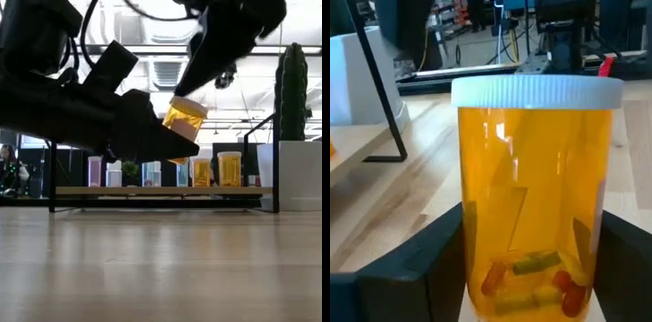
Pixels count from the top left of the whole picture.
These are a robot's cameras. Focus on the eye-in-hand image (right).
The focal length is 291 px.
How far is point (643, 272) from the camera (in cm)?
6.4
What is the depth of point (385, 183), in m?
0.305
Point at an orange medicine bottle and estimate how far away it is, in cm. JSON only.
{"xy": [532, 179], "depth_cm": 7.3}
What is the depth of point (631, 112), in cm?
35.0
